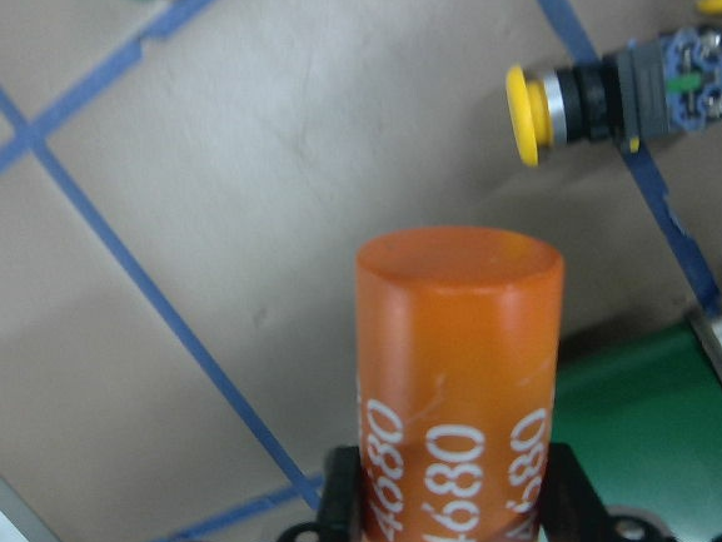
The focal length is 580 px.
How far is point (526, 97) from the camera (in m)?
0.212
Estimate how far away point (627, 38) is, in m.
0.229
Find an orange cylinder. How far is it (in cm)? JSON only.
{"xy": [457, 393], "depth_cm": 11.0}
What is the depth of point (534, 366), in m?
0.115
